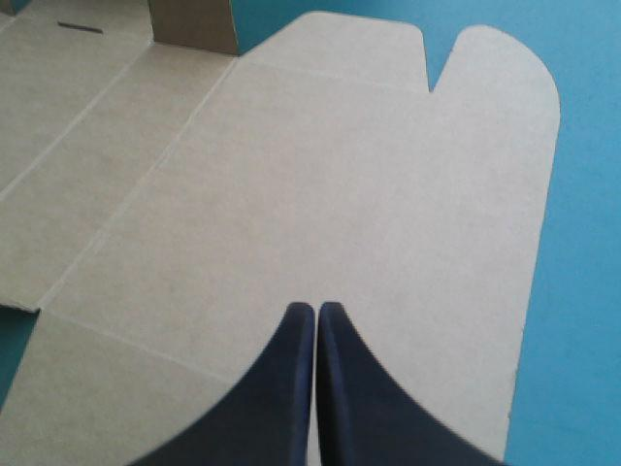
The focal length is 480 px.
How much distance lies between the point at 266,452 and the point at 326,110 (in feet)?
1.171

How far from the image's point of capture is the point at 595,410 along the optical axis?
0.820 feet

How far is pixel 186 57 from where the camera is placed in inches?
17.84

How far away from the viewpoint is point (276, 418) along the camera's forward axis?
71mm

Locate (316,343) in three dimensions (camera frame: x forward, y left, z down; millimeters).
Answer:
(101, -2, 28)

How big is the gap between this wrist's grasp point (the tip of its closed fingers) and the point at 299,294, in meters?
0.179

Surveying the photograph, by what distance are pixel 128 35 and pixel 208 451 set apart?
493mm

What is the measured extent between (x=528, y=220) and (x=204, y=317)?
0.720 ft

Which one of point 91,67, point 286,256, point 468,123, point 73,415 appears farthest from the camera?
point 91,67

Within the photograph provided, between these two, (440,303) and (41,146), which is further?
(41,146)

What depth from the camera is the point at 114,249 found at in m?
0.329

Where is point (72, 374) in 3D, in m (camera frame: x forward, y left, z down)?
(0.279, 0.137, 0.094)

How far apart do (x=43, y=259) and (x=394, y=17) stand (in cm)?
37.2

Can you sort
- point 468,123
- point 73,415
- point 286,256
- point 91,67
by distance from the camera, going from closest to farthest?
point 73,415
point 286,256
point 468,123
point 91,67

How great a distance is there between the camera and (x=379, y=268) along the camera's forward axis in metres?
0.307

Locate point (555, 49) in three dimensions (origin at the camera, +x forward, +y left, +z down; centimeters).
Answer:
(42.2, -21.5, -14.0)

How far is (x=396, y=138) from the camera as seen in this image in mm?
374

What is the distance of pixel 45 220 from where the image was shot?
347 mm

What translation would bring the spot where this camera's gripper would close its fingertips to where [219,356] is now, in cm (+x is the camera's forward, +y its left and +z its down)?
(15.7, 5.3, 5.3)

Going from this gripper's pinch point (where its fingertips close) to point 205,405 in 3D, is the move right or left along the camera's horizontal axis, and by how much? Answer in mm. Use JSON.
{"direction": "left", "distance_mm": 58}

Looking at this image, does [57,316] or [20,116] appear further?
[20,116]

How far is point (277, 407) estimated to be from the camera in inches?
2.93

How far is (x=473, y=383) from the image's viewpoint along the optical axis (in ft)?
0.858

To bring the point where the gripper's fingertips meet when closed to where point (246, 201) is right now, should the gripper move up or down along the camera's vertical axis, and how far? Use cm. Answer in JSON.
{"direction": "up", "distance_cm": 3.9}

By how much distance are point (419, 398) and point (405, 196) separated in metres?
0.137

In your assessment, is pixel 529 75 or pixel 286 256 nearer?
pixel 286 256

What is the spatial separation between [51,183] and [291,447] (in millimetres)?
364
